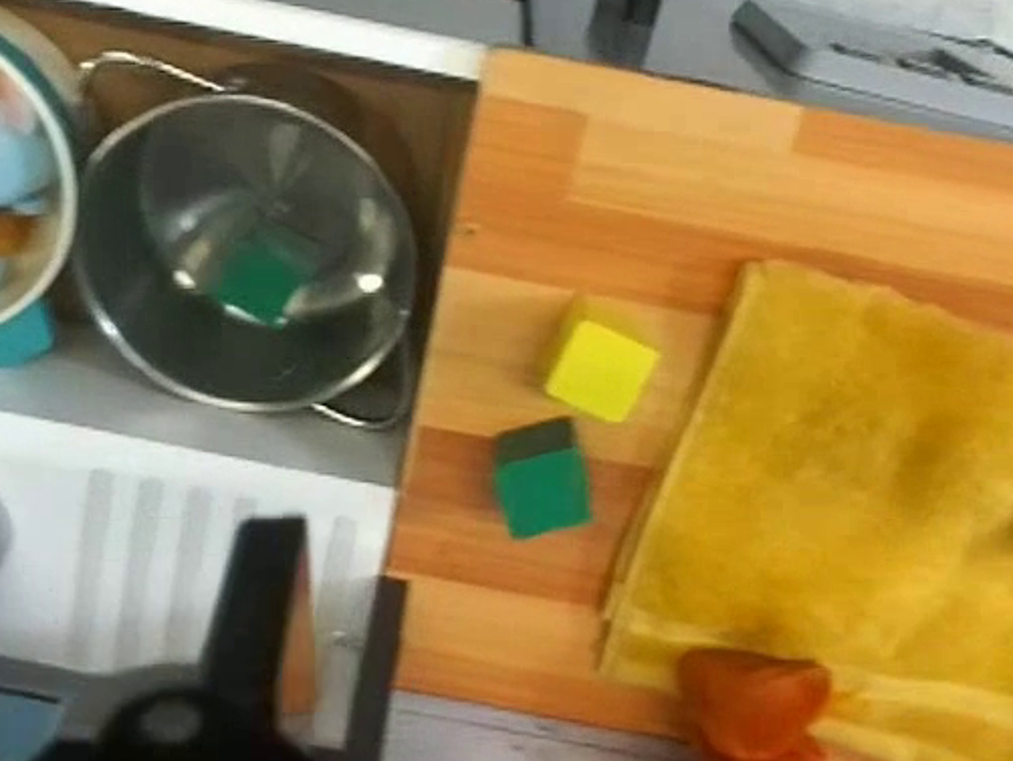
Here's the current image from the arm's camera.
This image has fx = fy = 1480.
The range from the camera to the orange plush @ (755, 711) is 52.0 centimetres.
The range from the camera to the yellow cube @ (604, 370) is 50.3 centimetres.
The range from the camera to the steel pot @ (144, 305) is 57.1 centimetres.
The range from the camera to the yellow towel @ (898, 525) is 52.5 centimetres.
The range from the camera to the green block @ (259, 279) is 59.6 centimetres.
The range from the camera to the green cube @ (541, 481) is 52.6 centimetres.
